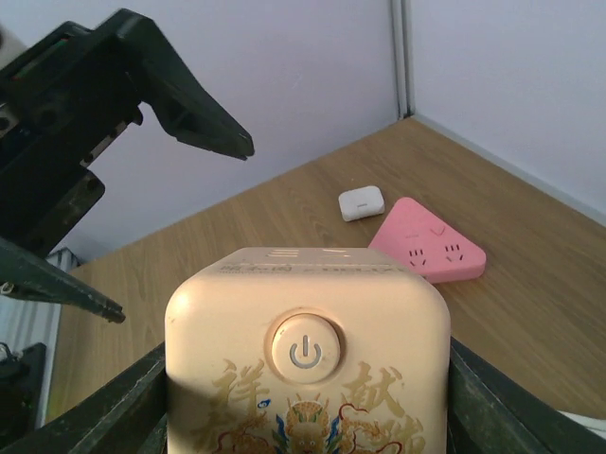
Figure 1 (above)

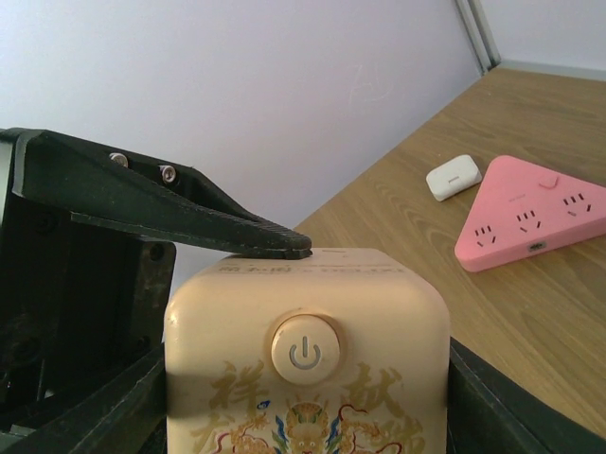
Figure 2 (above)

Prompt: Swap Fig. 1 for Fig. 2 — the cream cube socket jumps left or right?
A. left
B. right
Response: B. right

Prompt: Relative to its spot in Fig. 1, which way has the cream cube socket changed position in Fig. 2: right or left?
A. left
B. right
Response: B. right

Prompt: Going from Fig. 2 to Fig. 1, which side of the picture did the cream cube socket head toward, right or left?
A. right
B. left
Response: B. left

